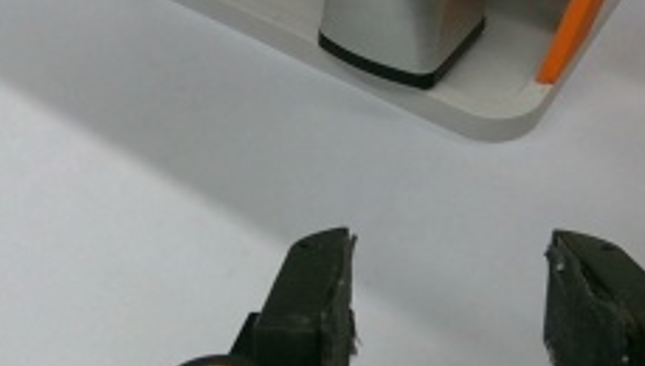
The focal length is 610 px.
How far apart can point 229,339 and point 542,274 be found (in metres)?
0.099

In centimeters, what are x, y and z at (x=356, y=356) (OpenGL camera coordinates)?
(1.0, -5.0, -17.4)

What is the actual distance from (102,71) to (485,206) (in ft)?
0.518

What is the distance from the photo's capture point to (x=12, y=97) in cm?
24.8

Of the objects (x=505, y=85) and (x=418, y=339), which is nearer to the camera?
(x=418, y=339)

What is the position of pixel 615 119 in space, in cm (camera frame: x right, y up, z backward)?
(11.5, 2.5, -23.1)

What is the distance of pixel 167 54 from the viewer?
0.261m

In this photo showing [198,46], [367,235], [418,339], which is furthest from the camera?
[198,46]

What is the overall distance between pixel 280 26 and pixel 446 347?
14.5cm

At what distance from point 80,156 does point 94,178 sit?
1.2 centimetres

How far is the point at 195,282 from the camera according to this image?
192 mm

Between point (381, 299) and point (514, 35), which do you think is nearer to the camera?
point (381, 299)

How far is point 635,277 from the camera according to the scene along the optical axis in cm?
7.9

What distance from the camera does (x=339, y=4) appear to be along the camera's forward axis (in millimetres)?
223

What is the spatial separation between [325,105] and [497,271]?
94 millimetres

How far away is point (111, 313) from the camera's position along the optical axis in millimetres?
187

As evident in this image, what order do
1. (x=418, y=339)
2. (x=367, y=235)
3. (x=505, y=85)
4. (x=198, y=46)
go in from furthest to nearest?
(x=198, y=46) > (x=505, y=85) > (x=367, y=235) > (x=418, y=339)

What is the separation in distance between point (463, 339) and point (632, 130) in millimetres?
115

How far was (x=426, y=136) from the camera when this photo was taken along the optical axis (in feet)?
0.748

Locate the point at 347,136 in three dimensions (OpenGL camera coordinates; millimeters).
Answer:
(10, 17, -229)

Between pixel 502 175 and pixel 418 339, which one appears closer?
pixel 418 339

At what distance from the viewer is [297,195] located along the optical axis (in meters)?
0.212

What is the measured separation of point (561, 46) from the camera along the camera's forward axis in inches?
8.70
